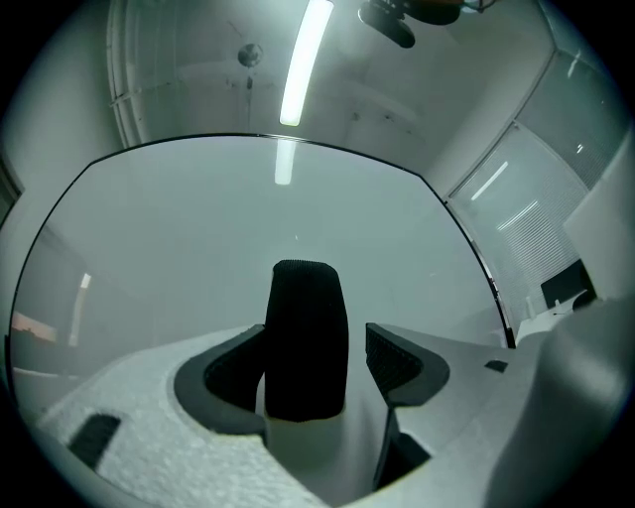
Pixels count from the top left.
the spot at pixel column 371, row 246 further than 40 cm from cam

no

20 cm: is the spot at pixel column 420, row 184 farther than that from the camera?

yes

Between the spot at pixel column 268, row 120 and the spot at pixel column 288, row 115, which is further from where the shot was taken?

Probably the spot at pixel column 268, row 120.

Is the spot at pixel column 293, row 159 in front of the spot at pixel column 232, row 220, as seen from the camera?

no

